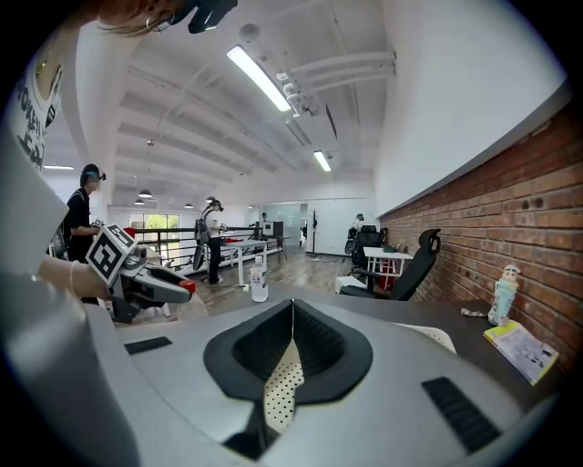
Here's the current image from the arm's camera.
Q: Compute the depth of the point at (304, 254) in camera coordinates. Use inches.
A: 207.6
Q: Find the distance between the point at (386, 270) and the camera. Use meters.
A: 2.138
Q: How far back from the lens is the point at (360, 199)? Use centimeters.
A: 444.4
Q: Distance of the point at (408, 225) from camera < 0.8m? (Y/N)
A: N
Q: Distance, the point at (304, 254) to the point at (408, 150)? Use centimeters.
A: 459.9
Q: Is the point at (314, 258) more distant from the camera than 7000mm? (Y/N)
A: N
